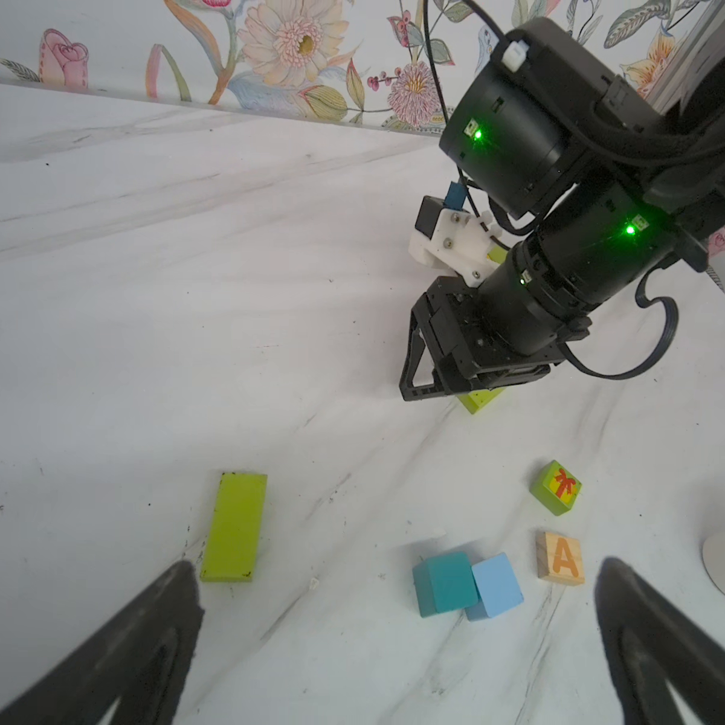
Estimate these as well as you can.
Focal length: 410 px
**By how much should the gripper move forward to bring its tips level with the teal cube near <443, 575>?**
11.2 cm

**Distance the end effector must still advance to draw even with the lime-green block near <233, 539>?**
11.7 cm

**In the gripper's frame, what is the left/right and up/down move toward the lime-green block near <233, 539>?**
10.1 cm to the left / 12.3 cm down

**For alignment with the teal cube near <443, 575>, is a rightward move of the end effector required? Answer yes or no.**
yes

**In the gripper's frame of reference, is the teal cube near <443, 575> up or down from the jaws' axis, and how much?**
14.9 cm down

